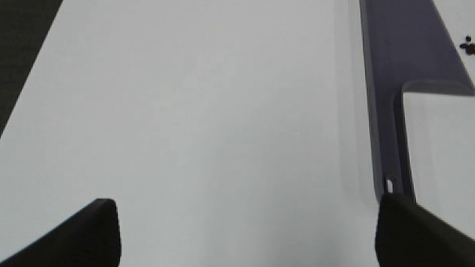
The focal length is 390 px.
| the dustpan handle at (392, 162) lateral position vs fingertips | Right 13.2 cm. |
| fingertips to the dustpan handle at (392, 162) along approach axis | 20.4 cm. |
